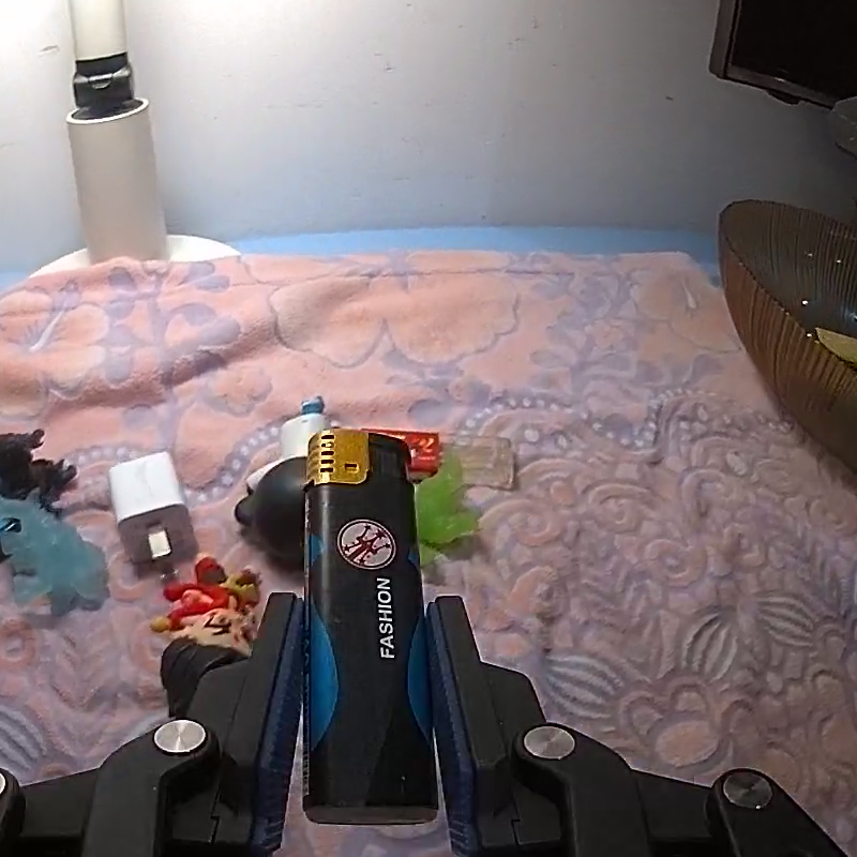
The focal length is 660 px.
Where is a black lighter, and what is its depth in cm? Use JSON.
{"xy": [364, 588], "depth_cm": 11.4}
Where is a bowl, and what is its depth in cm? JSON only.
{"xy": [798, 331], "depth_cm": 23.8}
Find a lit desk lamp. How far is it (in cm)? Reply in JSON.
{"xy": [113, 181], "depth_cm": 31.9}
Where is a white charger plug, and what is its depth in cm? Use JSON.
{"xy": [150, 519], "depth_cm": 22.5}
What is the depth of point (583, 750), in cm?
7.4
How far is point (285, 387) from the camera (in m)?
0.304
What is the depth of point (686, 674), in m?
0.205
